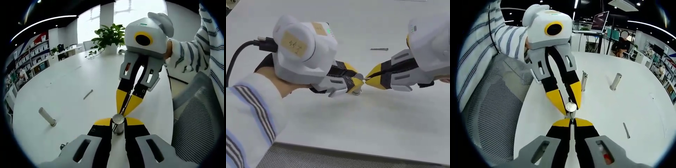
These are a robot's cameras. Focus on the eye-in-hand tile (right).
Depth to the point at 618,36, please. The depth is 1138 mm.
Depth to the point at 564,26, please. The depth is 82 mm.
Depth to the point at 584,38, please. The depth is 1605 mm.
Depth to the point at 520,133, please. The depth is 124 mm.
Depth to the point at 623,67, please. The depth is 399 mm.
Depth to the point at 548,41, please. The depth is 103 mm.
